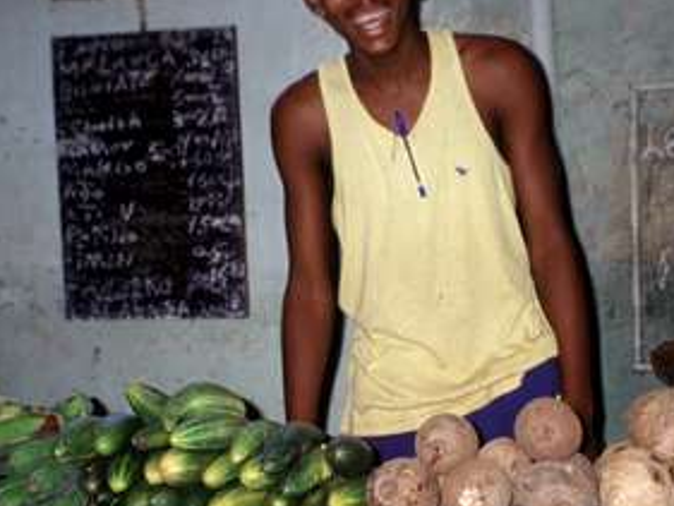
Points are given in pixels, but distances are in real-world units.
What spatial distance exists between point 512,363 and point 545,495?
1.06m

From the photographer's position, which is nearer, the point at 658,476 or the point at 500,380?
the point at 658,476

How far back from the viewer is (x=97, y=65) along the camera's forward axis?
6.57m

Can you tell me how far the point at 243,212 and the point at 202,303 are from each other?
0.53 m

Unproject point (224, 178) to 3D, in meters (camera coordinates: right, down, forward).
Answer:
(-0.58, -0.38, 6.40)

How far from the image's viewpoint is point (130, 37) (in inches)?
256

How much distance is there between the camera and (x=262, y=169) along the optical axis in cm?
637

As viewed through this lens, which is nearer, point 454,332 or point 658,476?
point 658,476

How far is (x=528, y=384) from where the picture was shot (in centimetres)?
396

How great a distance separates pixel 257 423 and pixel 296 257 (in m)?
0.86

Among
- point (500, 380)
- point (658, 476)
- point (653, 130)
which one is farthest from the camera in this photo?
point (653, 130)

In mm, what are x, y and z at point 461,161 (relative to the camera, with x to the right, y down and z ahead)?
(401, -293, 4000)

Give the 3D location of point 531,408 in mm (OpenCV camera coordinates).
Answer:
(494, 397, 3156)

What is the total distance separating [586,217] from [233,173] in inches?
70.6

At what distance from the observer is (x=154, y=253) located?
6.52 metres

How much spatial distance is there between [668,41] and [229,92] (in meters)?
2.18

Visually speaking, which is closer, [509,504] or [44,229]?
[509,504]

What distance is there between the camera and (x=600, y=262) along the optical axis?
238 inches

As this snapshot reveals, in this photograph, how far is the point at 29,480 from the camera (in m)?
3.57

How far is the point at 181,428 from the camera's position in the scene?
3.48 meters

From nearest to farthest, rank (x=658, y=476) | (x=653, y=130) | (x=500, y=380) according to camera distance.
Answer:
(x=658, y=476) → (x=500, y=380) → (x=653, y=130)

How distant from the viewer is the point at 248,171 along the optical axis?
6.39 metres

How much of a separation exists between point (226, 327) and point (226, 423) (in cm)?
297
